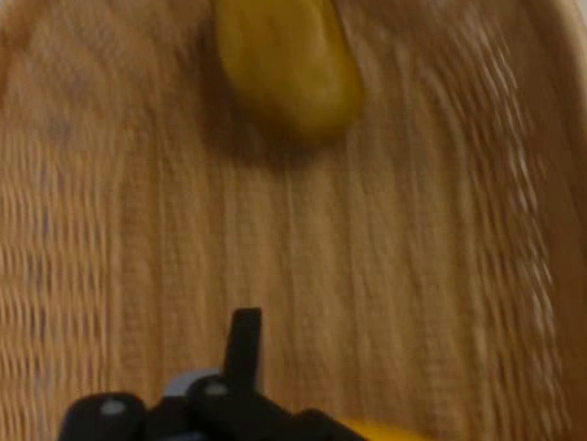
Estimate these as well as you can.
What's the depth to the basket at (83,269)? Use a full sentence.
The camera sees the basket at (83,269) at a depth of 36.0 cm.
